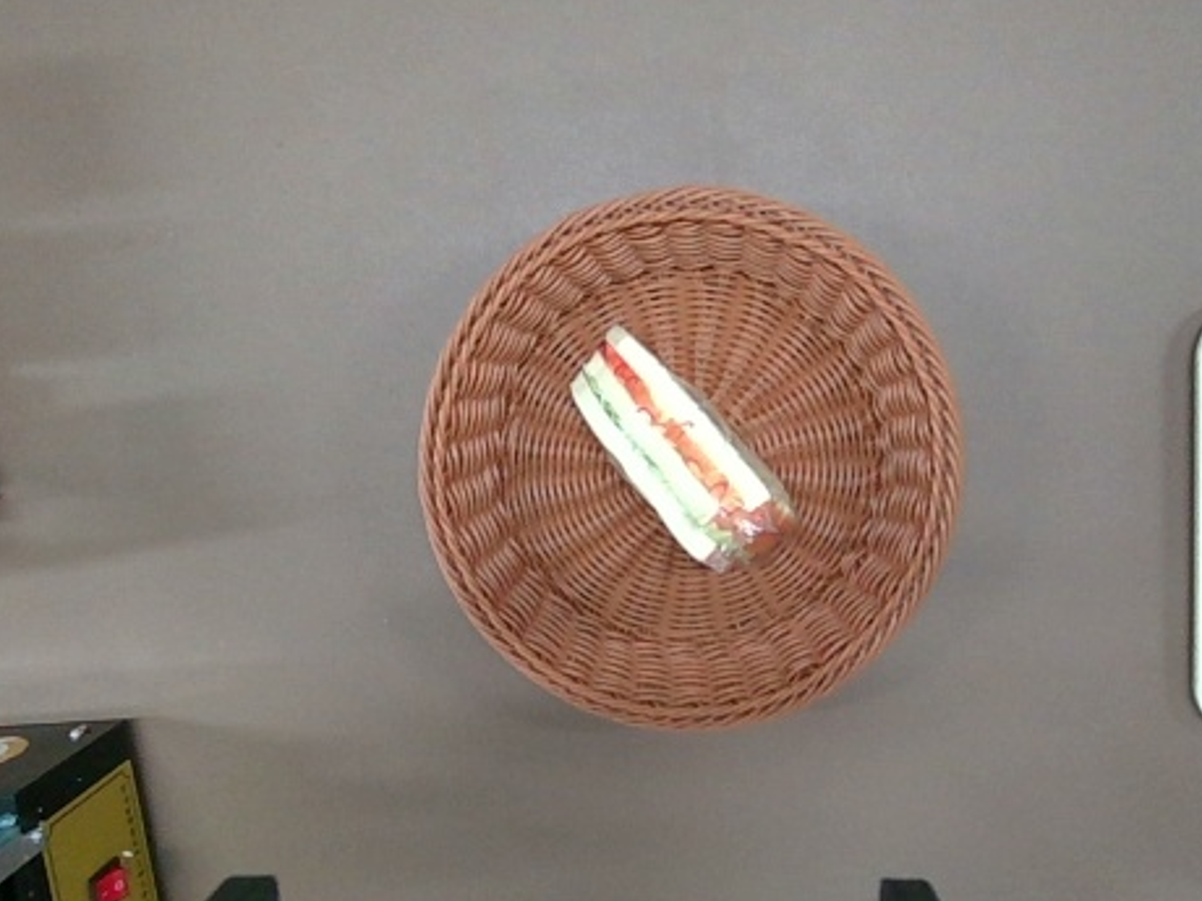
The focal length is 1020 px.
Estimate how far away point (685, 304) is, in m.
0.57
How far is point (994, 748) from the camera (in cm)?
63.7
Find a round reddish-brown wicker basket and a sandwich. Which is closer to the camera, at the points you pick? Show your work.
Round reddish-brown wicker basket: at (526, 557), depth ~ 59.8 cm
Sandwich: at (680, 447), depth ~ 50.2 cm
Comparison: 50.2 < 59.8
Closer: sandwich
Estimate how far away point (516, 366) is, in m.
0.57
